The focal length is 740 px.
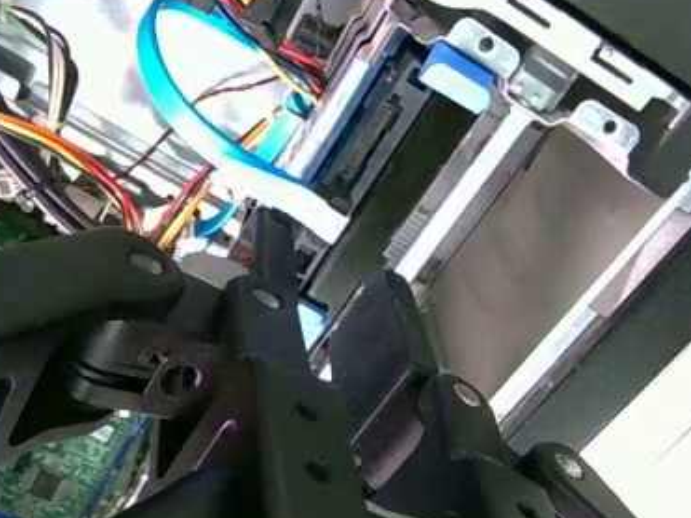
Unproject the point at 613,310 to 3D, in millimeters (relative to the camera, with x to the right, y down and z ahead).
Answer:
(67, 13, 191)

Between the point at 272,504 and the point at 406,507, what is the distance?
0.04m

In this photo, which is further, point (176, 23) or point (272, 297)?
point (176, 23)

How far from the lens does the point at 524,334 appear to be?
0.26 m

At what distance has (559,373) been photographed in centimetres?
19.6

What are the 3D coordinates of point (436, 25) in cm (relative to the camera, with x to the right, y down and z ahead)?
(2.0, -5.3, 17.8)

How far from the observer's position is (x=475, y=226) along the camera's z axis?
13.96 inches

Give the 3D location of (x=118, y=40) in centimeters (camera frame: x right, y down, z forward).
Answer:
(-10.1, -9.6, 32.6)

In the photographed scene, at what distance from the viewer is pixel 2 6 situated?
282 millimetres

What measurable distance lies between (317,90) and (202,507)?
0.594 ft

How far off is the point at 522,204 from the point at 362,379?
19.4 cm

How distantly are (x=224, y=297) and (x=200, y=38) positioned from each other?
235 millimetres

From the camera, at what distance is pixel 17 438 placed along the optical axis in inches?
3.78

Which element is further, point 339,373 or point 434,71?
point 434,71

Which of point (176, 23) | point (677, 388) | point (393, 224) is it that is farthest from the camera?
point (677, 388)

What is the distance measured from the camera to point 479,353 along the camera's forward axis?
0.28 m

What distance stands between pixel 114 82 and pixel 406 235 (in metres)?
0.20

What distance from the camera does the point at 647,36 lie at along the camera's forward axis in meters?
0.16

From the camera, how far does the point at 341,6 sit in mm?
311

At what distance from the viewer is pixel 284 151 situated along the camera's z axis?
0.828 ft

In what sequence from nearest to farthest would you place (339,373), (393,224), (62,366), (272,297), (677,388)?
(62,366), (272,297), (339,373), (393,224), (677,388)

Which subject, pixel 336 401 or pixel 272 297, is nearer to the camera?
pixel 336 401
